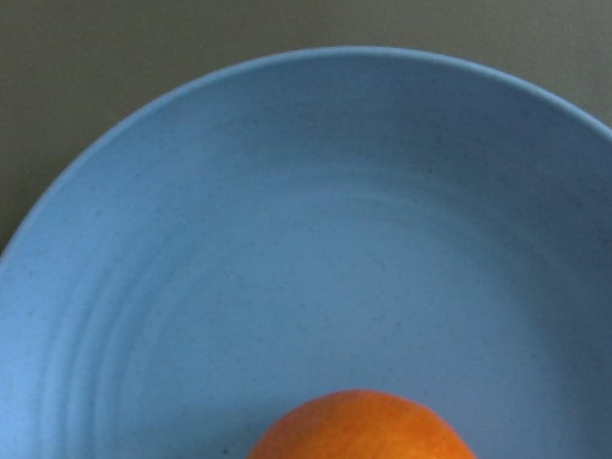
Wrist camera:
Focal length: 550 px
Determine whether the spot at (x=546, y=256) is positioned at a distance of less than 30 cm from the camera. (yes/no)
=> yes
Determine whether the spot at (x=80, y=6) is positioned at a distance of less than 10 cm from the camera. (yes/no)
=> no
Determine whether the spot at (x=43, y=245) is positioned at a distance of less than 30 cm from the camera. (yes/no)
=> yes
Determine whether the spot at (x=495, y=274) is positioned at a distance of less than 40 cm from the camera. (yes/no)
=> yes
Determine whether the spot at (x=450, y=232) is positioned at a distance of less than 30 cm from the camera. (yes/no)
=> yes
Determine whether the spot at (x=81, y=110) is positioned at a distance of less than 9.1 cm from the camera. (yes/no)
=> no
